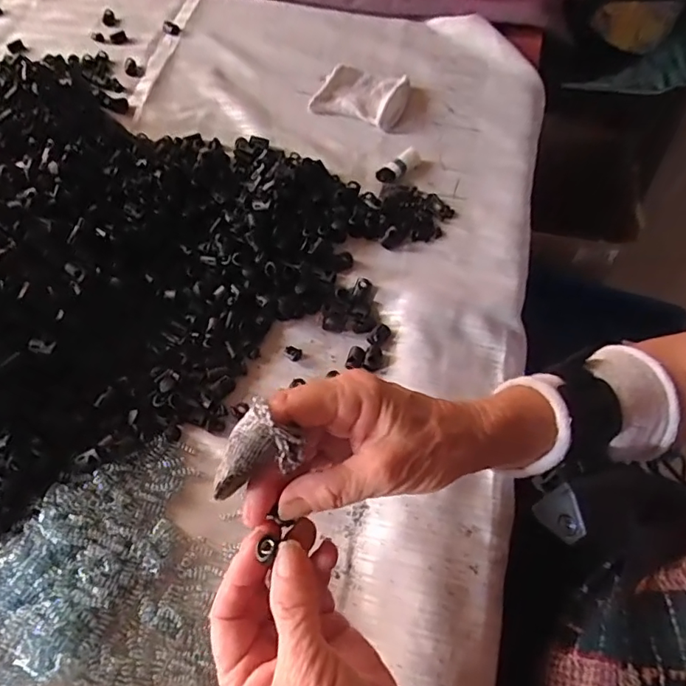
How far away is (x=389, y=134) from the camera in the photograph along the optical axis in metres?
0.55

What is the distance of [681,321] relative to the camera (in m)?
0.70

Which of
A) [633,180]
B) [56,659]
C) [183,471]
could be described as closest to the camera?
[56,659]

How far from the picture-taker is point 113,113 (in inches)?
22.29

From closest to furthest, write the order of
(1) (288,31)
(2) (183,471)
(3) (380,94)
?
(2) (183,471)
(3) (380,94)
(1) (288,31)

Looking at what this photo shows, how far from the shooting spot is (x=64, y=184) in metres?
0.45

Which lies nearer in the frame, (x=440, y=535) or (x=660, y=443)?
(x=660, y=443)

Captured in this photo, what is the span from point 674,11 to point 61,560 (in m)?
0.81

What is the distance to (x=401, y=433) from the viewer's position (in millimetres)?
251

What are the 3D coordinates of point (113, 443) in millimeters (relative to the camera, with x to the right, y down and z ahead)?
(-168, 75, 367)

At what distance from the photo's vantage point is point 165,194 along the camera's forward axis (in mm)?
482

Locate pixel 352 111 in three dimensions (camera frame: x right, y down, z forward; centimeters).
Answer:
(0.9, -24.3, 56.4)

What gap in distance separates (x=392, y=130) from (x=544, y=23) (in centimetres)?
20.9

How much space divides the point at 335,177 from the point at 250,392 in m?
0.24

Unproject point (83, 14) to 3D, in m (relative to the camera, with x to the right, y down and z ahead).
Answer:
(-0.327, -0.411, 0.662)

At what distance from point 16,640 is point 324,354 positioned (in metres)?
0.29

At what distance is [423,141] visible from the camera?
532 millimetres

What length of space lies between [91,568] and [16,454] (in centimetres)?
9.6

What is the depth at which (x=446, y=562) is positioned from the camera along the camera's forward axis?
0.34 m

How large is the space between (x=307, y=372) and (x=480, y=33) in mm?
414

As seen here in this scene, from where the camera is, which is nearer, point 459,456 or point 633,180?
point 459,456

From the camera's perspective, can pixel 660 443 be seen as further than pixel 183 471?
No

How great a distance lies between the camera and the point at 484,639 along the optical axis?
12.80 inches
